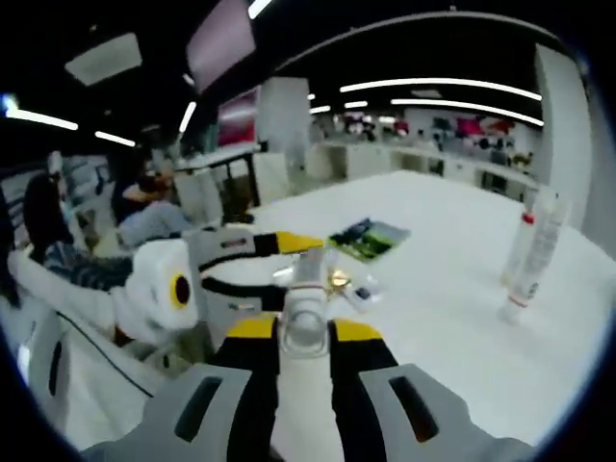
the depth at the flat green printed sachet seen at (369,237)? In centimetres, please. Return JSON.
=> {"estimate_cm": 41.1}
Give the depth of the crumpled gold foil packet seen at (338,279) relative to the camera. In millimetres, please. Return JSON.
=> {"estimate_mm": 306}
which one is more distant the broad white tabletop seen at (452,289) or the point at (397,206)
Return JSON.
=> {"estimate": "point at (397,206)"}
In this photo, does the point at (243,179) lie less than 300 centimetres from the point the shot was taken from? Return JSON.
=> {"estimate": true}
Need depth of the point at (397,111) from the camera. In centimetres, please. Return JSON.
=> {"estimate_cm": 376.4}
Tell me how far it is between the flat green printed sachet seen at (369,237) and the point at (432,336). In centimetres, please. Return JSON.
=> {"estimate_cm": 25.0}
